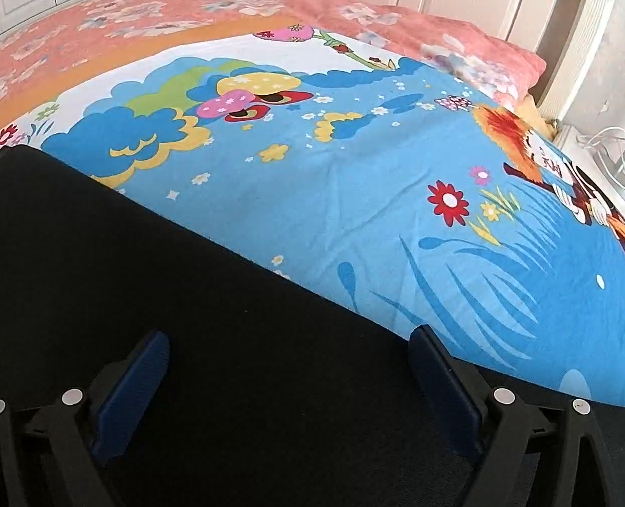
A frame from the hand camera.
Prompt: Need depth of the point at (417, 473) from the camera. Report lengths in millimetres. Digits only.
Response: 92

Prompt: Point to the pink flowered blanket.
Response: (88, 27)

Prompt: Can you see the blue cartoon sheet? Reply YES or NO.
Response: YES

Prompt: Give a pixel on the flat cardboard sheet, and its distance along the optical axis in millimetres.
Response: not in frame

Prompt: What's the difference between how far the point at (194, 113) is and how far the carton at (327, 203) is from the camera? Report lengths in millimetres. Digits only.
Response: no carton in this image

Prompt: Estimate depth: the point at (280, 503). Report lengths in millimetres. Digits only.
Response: 82

